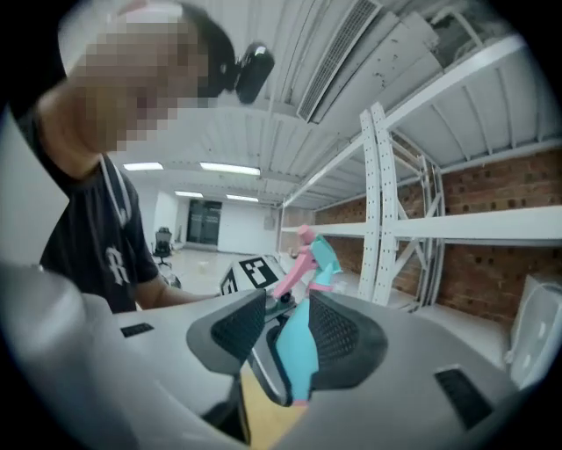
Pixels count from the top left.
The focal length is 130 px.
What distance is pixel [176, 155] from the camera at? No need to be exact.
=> 205 cm
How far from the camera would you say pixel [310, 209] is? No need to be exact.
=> 214 cm
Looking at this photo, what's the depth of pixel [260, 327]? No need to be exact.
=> 10 cm
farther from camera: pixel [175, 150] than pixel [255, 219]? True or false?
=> false
